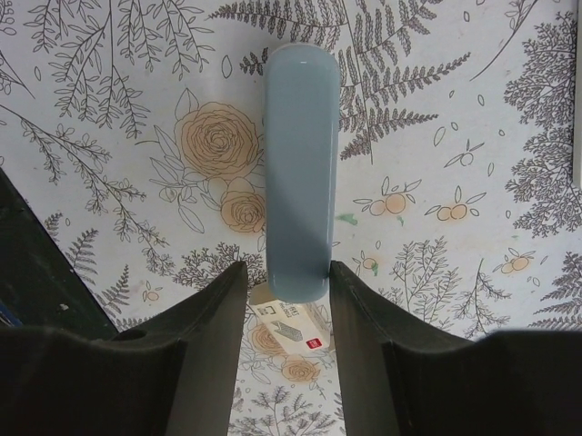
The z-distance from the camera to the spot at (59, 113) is 16.7 centimeters.
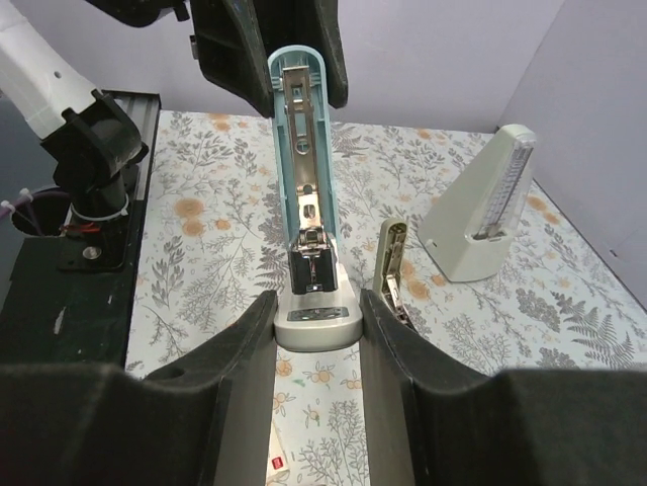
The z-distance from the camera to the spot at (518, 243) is 63.6 centimeters.
